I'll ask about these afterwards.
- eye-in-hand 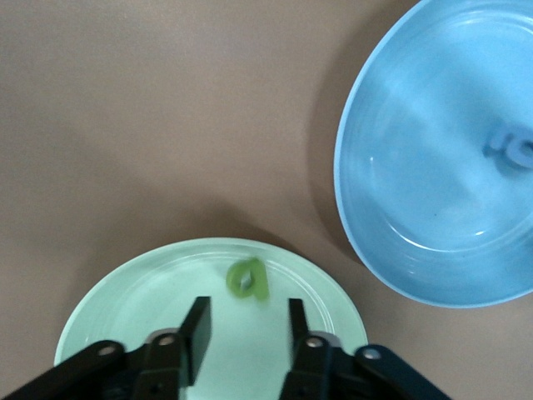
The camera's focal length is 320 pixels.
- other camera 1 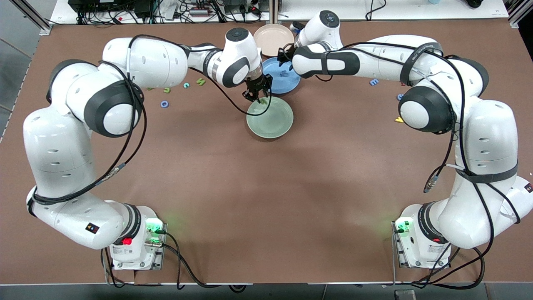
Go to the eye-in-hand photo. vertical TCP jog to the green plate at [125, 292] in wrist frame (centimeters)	up by 0.4
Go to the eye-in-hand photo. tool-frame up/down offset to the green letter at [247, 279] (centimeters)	up by 0.8
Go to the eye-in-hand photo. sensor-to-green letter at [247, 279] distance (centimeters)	21.2
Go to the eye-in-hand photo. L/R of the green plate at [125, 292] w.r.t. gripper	left
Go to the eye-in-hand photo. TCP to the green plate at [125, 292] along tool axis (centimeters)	3.7
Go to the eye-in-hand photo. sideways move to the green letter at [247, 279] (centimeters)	left by 0.4
